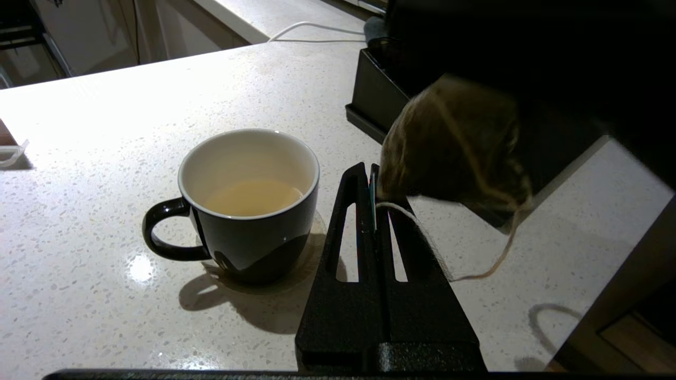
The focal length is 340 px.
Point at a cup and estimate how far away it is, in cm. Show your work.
Position in the image: (254, 243)
Endpoints: (178, 181), (312, 222)
Size in pixels = √((312 - 178)² + (222 - 181)²) = 140 px
Physical size ≈ 9.0 cm
Distance from the camera = focal length · physical size / size in pixels = 340 · 9.0 / 140 = 21.9 cm
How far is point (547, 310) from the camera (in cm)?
28.2
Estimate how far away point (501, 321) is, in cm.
27.1
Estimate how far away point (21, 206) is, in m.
0.297
